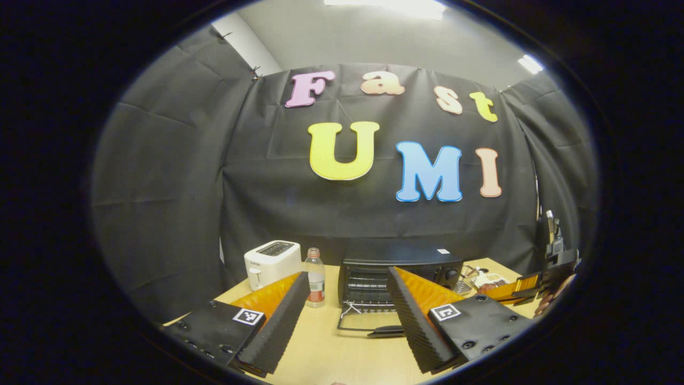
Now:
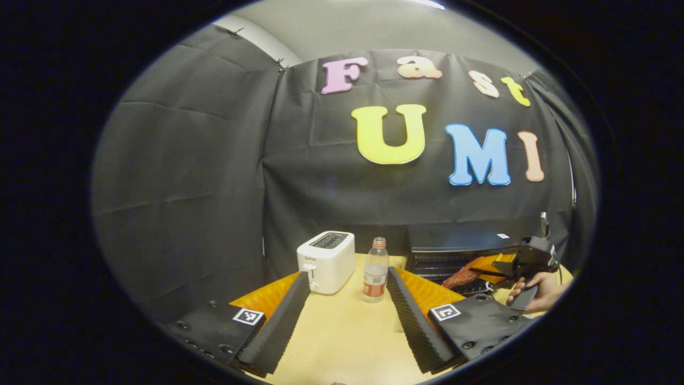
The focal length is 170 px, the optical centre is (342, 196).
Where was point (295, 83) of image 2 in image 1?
[263, 94]
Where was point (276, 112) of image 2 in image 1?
[240, 122]
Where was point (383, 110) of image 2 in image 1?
[338, 127]
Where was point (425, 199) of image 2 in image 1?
[370, 213]
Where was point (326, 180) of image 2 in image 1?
[278, 192]
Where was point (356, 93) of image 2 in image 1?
[316, 108]
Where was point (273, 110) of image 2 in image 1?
[239, 121]
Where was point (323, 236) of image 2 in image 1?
[271, 244]
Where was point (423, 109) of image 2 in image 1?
[377, 126]
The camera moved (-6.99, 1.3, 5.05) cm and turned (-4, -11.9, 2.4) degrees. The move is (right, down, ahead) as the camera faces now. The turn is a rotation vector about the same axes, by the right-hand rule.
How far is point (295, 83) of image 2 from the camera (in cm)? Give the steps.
In image 1: (263, 94)
Lens distortion: too large to triangulate
Estimated depth ≈ 84.9 cm
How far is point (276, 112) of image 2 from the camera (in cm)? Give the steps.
In image 1: (240, 122)
Lens distortion: too large to triangulate
Estimated depth ≈ 83.6 cm
